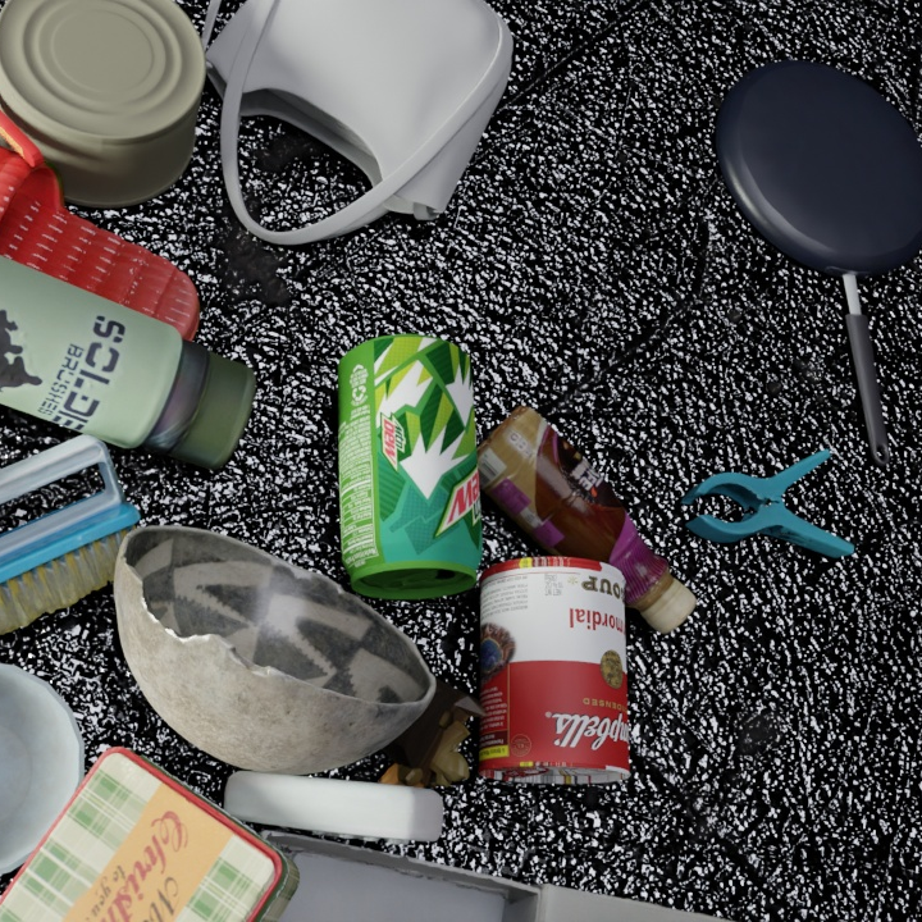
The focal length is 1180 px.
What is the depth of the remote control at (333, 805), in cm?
60.8
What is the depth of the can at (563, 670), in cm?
68.3
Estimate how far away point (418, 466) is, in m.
0.66
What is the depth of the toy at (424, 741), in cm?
65.6
